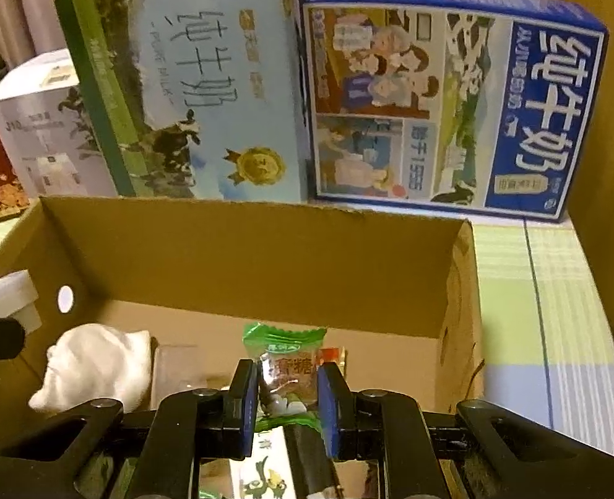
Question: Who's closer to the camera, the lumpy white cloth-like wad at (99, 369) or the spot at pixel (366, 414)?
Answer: The spot at pixel (366, 414) sits closer.

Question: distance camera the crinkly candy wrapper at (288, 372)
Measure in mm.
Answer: I'd say 128 mm.

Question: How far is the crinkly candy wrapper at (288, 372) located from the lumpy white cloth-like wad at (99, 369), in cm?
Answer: Estimated: 25.7 cm.

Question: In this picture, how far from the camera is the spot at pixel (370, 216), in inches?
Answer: Maybe 11.6 in.

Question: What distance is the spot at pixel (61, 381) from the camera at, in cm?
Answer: Roughly 30.7 cm from the viewpoint.

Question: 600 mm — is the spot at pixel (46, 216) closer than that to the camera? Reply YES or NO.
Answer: YES

